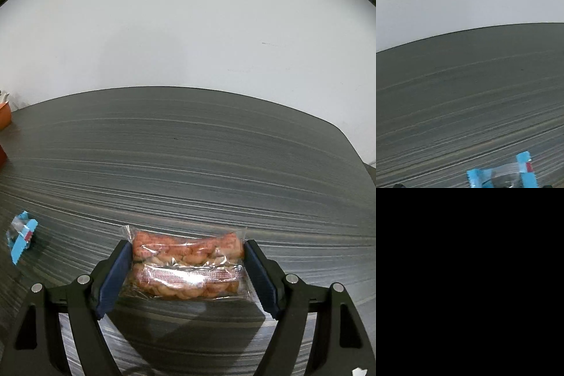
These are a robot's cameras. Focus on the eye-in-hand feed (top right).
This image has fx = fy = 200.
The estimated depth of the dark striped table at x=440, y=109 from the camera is 24.5 cm.
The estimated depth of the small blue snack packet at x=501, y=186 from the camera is 14.6 cm.
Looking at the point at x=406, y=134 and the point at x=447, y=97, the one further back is the point at x=447, y=97.
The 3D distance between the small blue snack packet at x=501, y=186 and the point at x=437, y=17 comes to 35.9 cm.
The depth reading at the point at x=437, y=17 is 39.5 cm.
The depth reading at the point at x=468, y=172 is 16.6 cm.
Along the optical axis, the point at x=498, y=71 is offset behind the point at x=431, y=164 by 12.2 cm.
